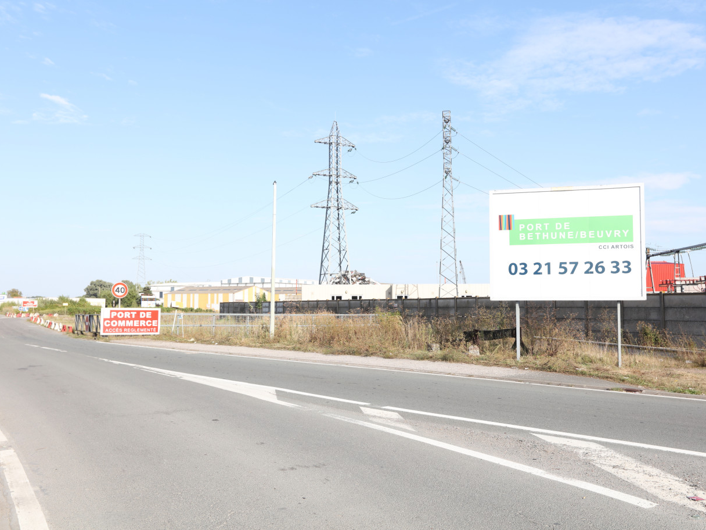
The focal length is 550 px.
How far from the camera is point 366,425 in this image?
24.9 ft

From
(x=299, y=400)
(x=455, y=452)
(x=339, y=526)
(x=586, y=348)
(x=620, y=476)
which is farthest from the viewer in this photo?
(x=586, y=348)

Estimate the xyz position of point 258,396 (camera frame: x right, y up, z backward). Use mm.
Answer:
(-1756, -2430, -10200)

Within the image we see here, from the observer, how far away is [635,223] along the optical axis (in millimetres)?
13720

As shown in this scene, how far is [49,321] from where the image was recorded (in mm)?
49521

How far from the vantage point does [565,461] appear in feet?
19.0

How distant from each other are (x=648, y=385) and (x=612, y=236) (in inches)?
181

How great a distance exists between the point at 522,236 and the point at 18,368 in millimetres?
14779

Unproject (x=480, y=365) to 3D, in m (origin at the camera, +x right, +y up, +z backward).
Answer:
(3.35, -2.64, -14.24)

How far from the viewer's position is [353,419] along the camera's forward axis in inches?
314

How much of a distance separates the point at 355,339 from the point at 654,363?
31.9 ft

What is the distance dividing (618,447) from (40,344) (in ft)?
86.9

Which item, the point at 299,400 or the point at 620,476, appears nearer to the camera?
the point at 620,476

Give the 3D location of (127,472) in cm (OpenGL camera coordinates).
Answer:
(-235, -217, -578)

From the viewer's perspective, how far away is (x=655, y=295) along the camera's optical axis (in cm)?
1727

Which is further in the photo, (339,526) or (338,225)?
(338,225)

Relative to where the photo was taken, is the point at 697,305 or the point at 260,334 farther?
the point at 260,334

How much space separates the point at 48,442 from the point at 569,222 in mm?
12542

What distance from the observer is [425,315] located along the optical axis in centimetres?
2877

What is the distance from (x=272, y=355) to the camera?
60.2ft

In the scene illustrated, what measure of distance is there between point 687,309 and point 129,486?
16.3 metres

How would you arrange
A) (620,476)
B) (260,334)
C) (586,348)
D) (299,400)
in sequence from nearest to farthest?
(620,476) → (299,400) → (586,348) → (260,334)

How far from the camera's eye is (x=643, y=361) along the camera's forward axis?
13.9 meters
